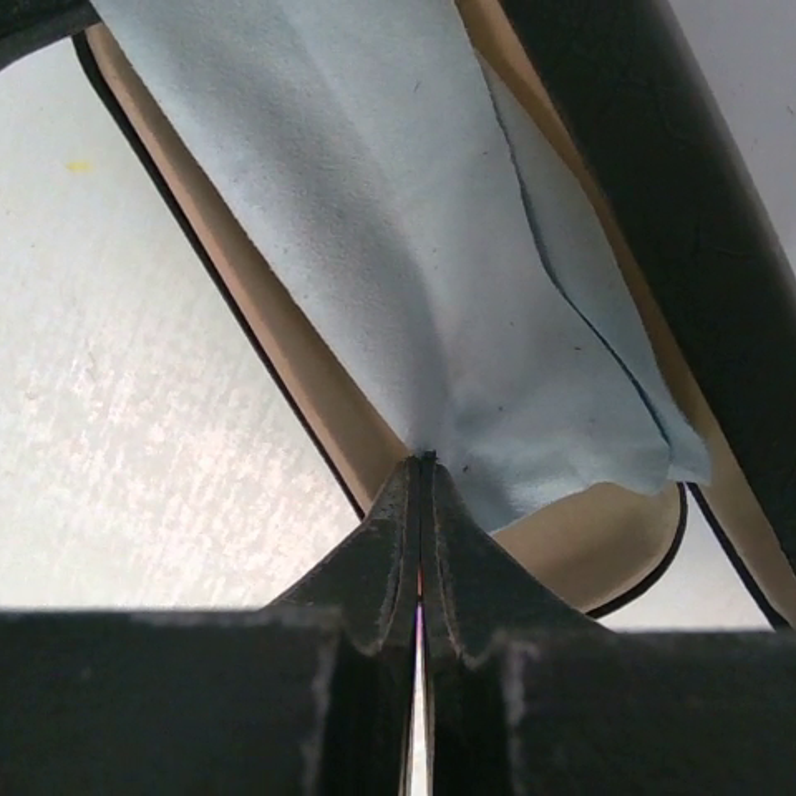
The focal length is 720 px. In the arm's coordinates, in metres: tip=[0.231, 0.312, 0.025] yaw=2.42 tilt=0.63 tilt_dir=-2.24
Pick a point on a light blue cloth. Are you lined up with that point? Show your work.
Light blue cloth: pixel (403, 198)
Spot straight below the gripper: (422, 454)
Gap right in the image ~ -0.003 m
Gap up in the image ~ 0.057 m
Image right, in the arm's axes = (cos(yaw), sin(yaw)) = (cos(2.42), sin(2.42)) = (-0.751, 0.661)
Image up, in the arm's axes = (-sin(yaw), cos(yaw)) = (-0.661, -0.751)
Move = gap right * image right + gap up * image up = -0.003 * (-0.751, 0.661) + 0.057 * (-0.661, -0.751) = (-0.035, -0.045) m
Target = tip + move = (0.231, 0.312) + (-0.035, -0.045) = (0.196, 0.267) m
Length of the move = sqrt((-0.035)**2 + (-0.045)**2) = 0.057 m
Lined up (within 0.02 m)? 0.057 >= 0.02, so no
